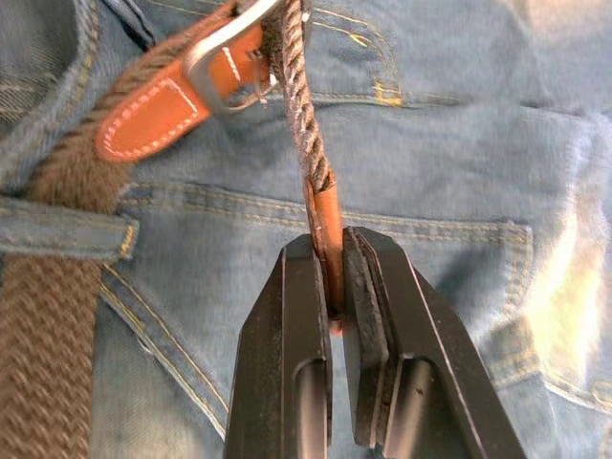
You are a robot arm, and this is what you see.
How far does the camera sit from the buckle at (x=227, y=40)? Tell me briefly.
The distance from the camera to the buckle at (x=227, y=40) is 9.3 cm.
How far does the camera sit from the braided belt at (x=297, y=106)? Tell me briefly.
The distance from the camera to the braided belt at (x=297, y=106) is 8.7 cm.
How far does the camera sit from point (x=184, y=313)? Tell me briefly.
The distance from the camera to point (x=184, y=313) is 14.4 cm.
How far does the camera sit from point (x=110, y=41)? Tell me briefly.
The distance from the camera to point (x=110, y=41) is 12.8 cm.
